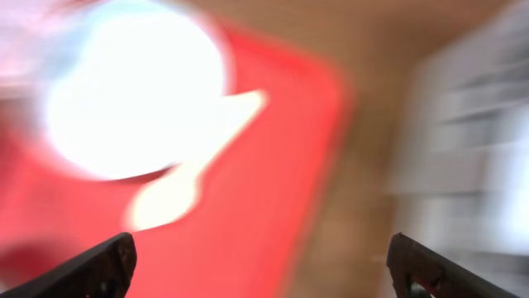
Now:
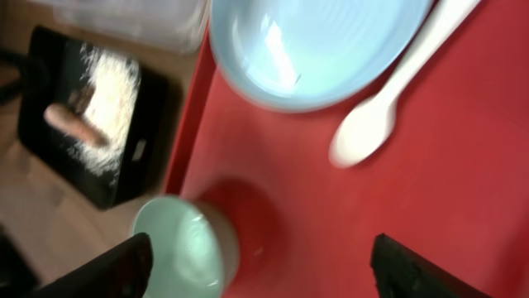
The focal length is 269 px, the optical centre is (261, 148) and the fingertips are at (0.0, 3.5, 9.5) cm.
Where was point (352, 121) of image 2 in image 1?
[157, 189]
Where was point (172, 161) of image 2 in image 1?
out of view
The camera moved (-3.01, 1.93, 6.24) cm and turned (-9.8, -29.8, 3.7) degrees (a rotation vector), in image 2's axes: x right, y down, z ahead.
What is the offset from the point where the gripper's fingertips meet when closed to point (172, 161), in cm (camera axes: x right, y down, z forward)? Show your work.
Same point in image 1: out of view, so can't triangulate
Depth by eye ≈ 29.0 cm
Right of the camera = (x - centre x) · depth / focal length = (172 - 261) · 29.0 / 269 = -9.6 cm
Down from the camera = (y - centre y) · depth / focal length = (161 - 148) · 29.0 / 269 = 1.4 cm
Offset = (right, down, depth) - fingertips = (-9.6, 1.4, 29.0) - (0.0, 3.5, 9.5) = (-9.6, -2.1, 19.5) cm
Between the fingers? no
